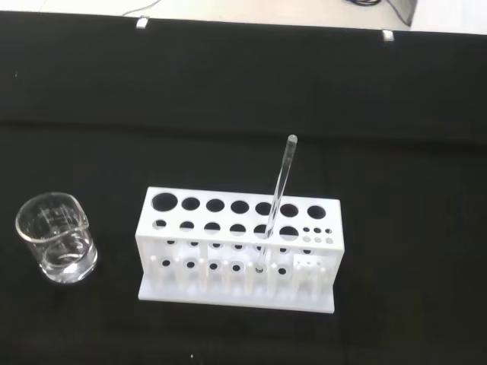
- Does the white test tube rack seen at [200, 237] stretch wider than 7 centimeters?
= Yes.
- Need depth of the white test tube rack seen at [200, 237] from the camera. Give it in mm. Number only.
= 506
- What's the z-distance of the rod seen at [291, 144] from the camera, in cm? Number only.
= 38.6
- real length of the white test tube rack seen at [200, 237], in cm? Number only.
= 22.6
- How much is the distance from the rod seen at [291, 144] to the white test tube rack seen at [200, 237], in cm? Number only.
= 17.5
